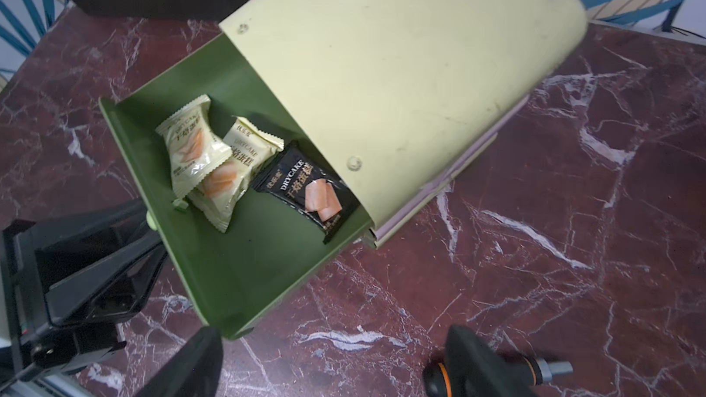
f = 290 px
What's the lateral misalignment of the black packet at <291, 172> relative to the jaws?
(A) 0.035 metres right
(B) 0.035 metres left
B

Can you tell me the distance from the gripper's fingers to the pale yellow packet at <221, 188>?
(A) 0.098 metres
(B) 0.171 metres
B

If the hand keeps moving straight where it points, how far until the fingertips are level with the black packet at <291, 172>?
(A) 0.095 metres
(B) 0.151 metres
B

